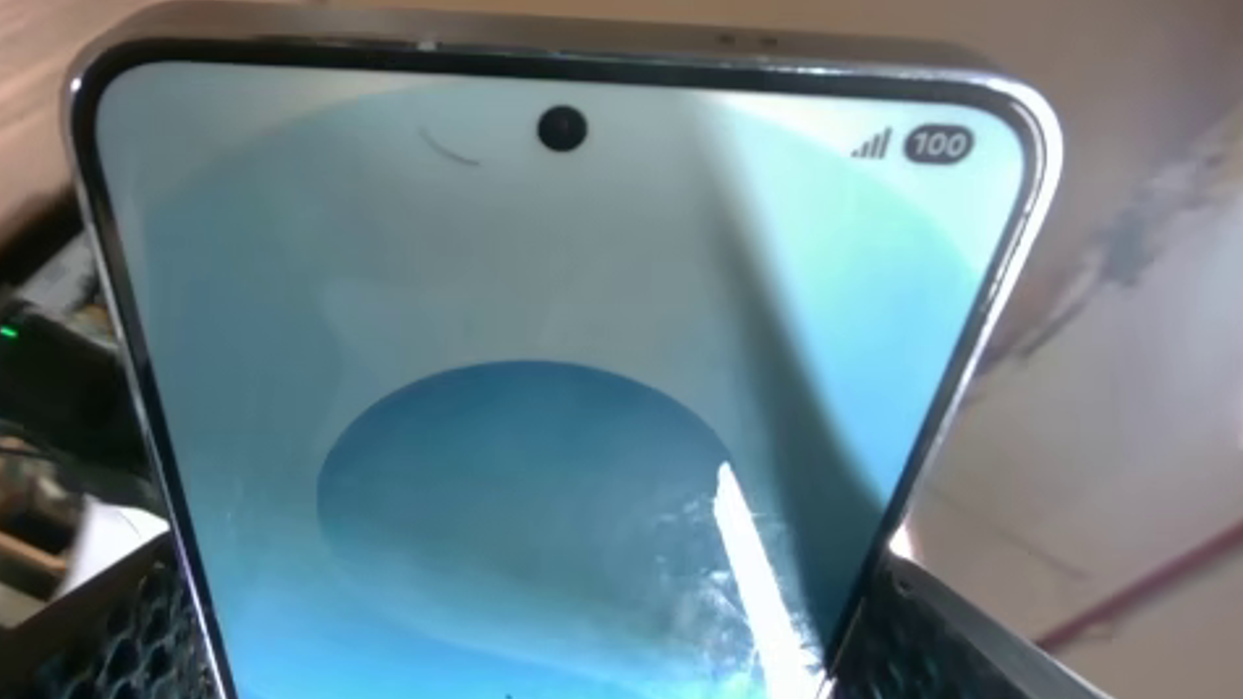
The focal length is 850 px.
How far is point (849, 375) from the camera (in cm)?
7.3
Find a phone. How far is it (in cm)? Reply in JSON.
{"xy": [558, 276], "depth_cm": 6.8}
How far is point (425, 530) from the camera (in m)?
0.082
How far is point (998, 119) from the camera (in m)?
0.062
